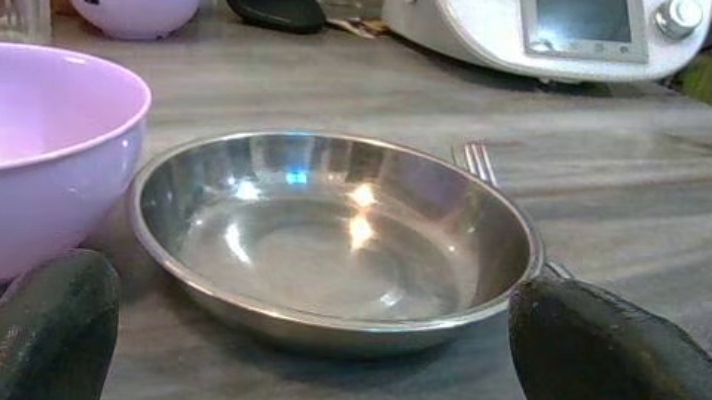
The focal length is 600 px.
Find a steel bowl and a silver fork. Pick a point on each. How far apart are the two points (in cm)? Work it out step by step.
Steel bowl: at (344, 246), depth ≈ 26.2 cm
Silver fork: at (474, 153), depth ≈ 38.6 cm
Offset in the image plane ≈ 11.6 cm
Depth offset = 38.6 − 26.2 = 12.4 cm
Total distance = √(offset in the image plane² + depth offset²) = √(11.6² + 12.4²) = 17.0 cm
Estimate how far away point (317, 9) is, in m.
0.656
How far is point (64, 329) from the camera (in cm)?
7.7
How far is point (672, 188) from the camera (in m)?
0.369
